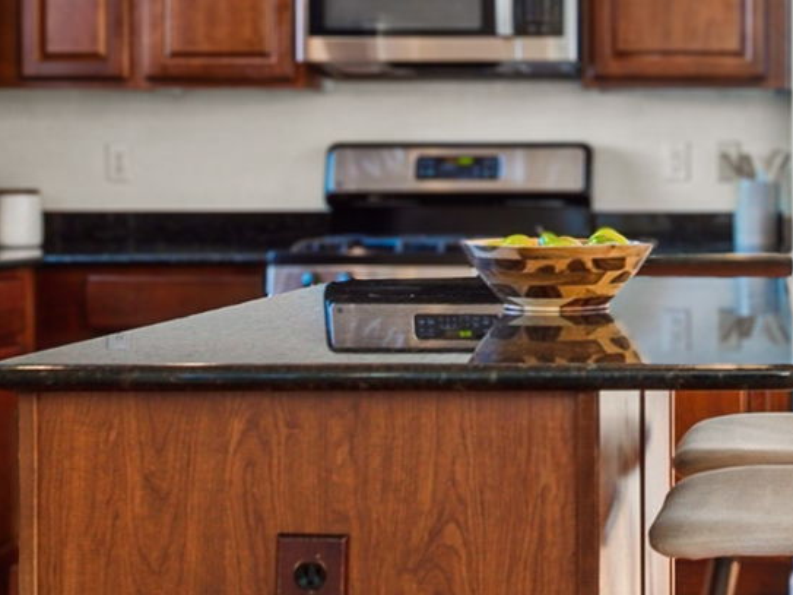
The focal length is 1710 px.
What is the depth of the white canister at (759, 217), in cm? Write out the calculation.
Edge pixels: (756, 177), (756, 255)
Real size ≈ 19.7 cm
Size in the image = 255 − 177 = 78 px
Depth = focal length × real size / size in the image = 1710 × 19.7 / 78 = 431.9 cm
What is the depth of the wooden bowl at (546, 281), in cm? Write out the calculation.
Edge pixels: (464, 250), (651, 250)
Real size ≈ 24.3 cm
Size in the image = 651 − 464 = 187 px
Depth = focal length × real size / size in the image = 1710 × 24.3 / 187 = 222.2 cm
